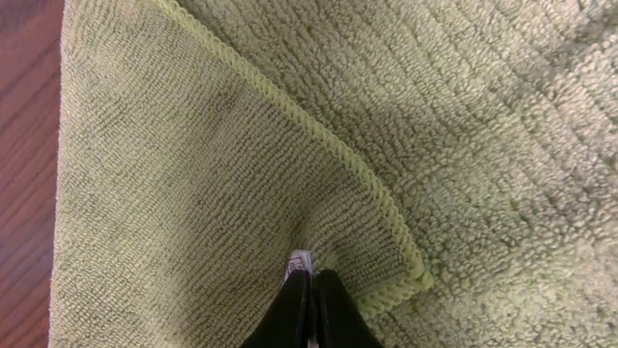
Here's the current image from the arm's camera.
The spot at pixel (x=191, y=102) to the spot at pixel (x=24, y=171), how far in millimetres? I'd say 87 millimeters.
Tell me the distance from the viewpoint to the spot at pixel (x=104, y=268). Answer in millimetres. The camera is 119 millimeters from the spot at pixel (x=104, y=268).
Let me know the depth of the spot at pixel (x=24, y=171). Answer in millimetres. That's 133 millimeters.
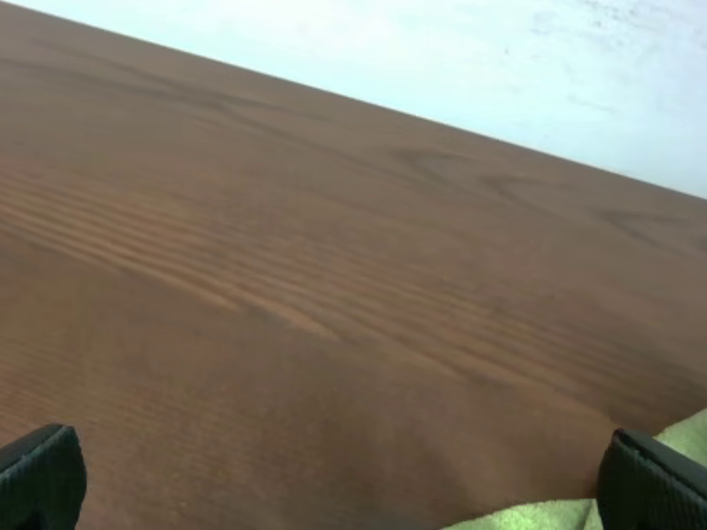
The spot at pixel (x=657, y=267) to the spot at pixel (x=304, y=96), how far in millimetres? I'd say 371 millimeters.
Tell me the distance from the viewpoint to the spot at pixel (x=304, y=96). Answer in millimetres. The camera is 587 millimeters from the spot at pixel (x=304, y=96).
Let me know the depth of the spot at pixel (x=32, y=217). Answer in millimetres. That's 355 millimeters.
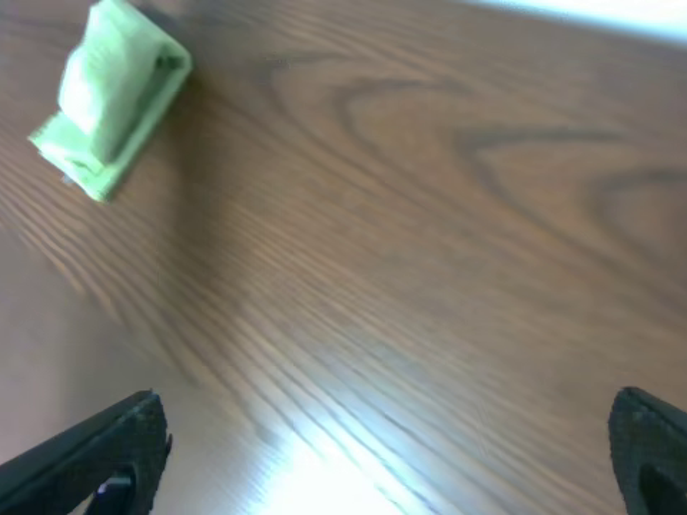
The spot at pixel (x=110, y=96) to the spot at pixel (x=498, y=468), how far in millimetres? I'd say 437 millimeters.
Tell me the distance from the viewpoint to the spot at pixel (x=631, y=42). Answer in millimetres. The camera is 279 millimeters from the spot at pixel (x=631, y=42).
Let me know the depth of the spot at pixel (x=498, y=468). Answer in millimetres. That's 264 millimeters.
